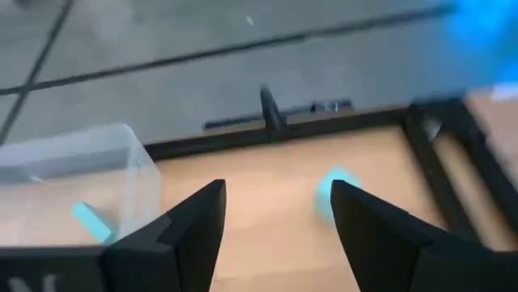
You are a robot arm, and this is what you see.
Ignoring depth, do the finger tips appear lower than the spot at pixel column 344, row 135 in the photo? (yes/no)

Yes

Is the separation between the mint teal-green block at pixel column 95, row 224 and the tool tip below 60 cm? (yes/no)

Yes

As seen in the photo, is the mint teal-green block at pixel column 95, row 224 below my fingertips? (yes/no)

Yes

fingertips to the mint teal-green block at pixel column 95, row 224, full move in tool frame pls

Left 20.3 cm, down 14.1 cm, forward 15.8 cm

